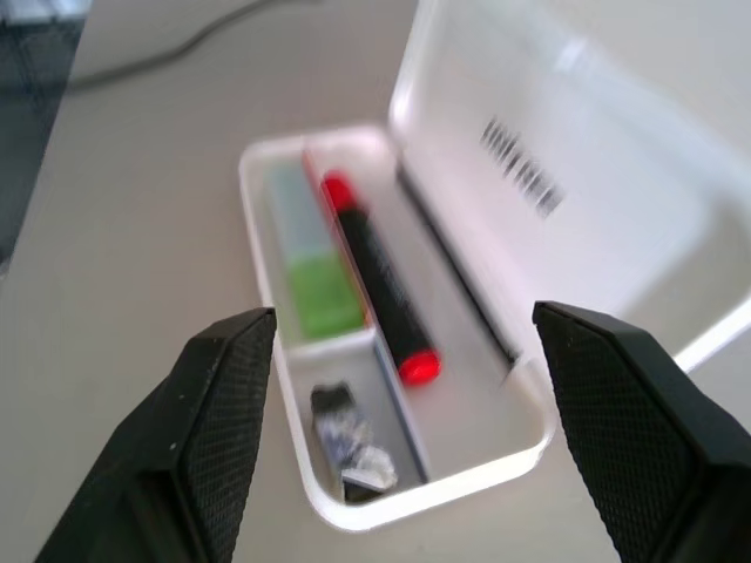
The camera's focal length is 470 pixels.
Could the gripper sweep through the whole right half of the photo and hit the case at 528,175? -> Yes
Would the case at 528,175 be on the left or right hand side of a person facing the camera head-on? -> Left
